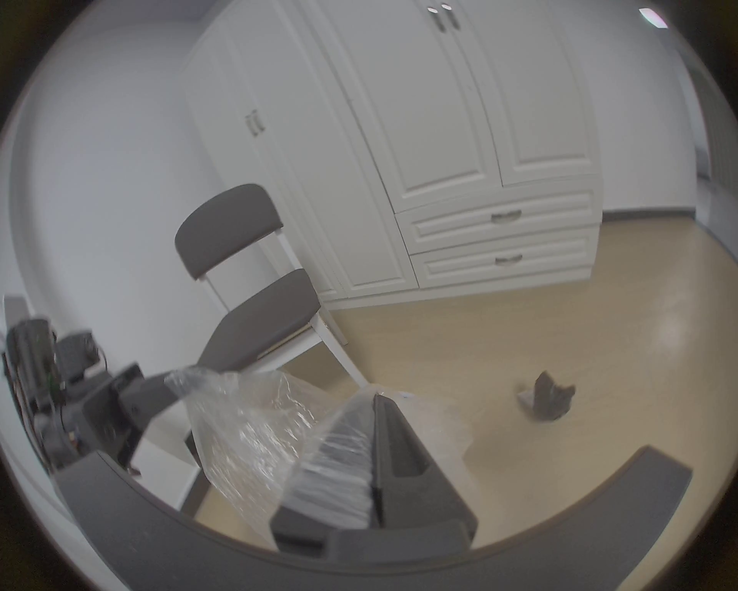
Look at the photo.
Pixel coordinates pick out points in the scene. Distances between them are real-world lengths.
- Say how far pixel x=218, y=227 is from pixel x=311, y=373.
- ~70.4 cm
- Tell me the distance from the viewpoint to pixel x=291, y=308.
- About 43.8 cm.
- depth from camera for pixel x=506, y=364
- Around 54.1 cm.
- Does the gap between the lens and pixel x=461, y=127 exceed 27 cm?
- yes
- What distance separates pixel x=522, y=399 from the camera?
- It's 43.1 cm away.
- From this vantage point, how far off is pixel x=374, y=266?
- Approximately 91.9 cm.
